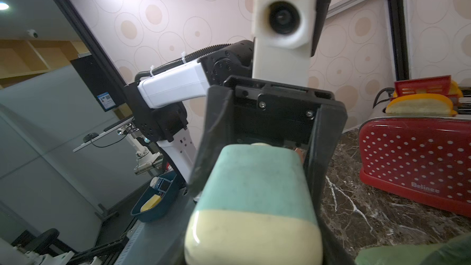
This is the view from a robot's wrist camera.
Q: How far forward along the gripper's axis does the red dotted toaster @ (434,166) sit relative to the gripper's fingertips? In centimeters, please. Digits only.
A: 21.1
Q: If you want to line up with the red dotted toaster @ (434,166), is it a left or a right move?
A: right
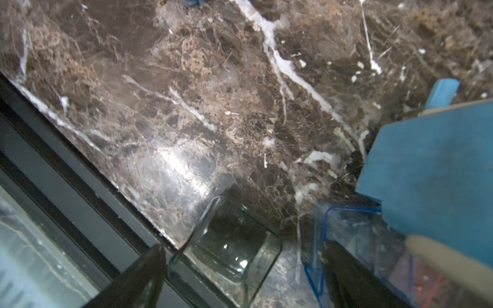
Q: How far forward along the gripper's axis does the blue-tinted tray @ (354,234) sit relative to the gripper's fingertips? In centimeters, please. Digits only.
A: 2.6
Q: If you want to line up with the blue-tinted tray @ (354,234), is it a left or a right move?
A: right
